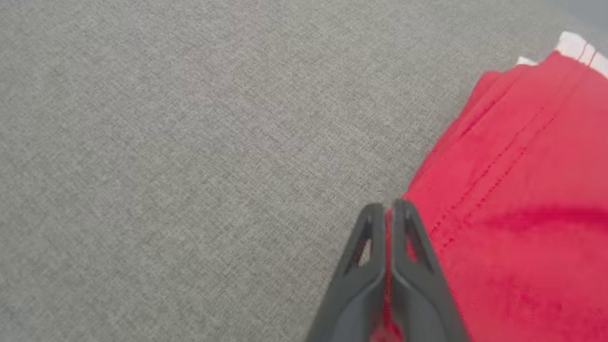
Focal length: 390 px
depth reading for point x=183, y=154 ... 18.0 cm
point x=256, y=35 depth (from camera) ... 21.5 cm
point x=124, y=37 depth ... 23.1 cm
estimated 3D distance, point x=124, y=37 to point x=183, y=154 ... 9.3 cm
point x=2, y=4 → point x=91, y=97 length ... 12.2 cm
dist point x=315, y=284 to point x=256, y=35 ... 13.7 cm
